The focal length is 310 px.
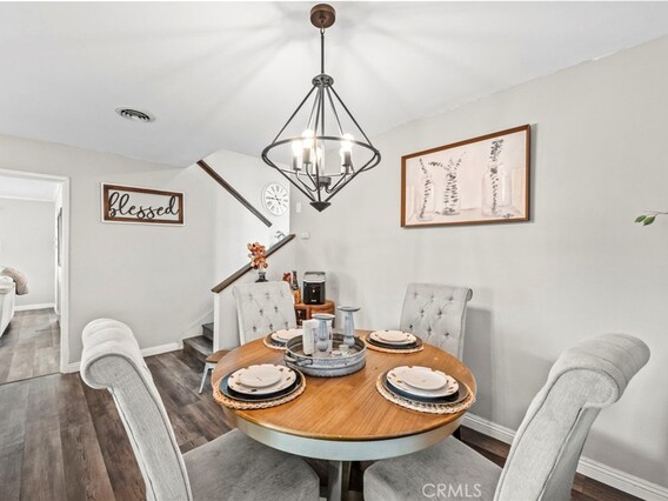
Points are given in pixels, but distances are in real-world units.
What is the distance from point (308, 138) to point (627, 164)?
1721 mm

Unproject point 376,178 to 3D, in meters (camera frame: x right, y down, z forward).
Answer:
(0.39, -0.67, 2.86)

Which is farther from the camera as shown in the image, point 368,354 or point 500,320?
point 500,320

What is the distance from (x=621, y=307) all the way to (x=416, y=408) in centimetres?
145

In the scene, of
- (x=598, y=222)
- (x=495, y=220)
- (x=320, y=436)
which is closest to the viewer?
(x=320, y=436)

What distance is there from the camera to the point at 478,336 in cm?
225

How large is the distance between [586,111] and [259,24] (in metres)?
1.88

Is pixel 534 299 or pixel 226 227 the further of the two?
pixel 226 227

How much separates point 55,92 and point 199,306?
274 cm

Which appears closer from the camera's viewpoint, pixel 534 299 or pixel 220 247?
pixel 534 299

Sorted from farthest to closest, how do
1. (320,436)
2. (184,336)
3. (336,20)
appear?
(184,336) > (336,20) > (320,436)

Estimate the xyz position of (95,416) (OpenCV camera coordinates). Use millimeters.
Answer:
(-1848, 1289, 2288)

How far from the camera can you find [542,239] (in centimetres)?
198

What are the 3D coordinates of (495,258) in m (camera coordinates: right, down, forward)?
(1.11, 0.05, 2.17)

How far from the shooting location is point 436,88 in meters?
2.13

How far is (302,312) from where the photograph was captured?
304 centimetres

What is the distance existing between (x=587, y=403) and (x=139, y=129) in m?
3.38

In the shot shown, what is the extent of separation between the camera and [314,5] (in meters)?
1.37

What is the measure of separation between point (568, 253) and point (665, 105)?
2.76 ft

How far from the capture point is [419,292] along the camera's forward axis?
220cm

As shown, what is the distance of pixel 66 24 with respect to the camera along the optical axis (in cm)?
142

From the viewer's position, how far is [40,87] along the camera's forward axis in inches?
77.2

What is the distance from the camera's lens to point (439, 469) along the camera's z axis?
116 centimetres
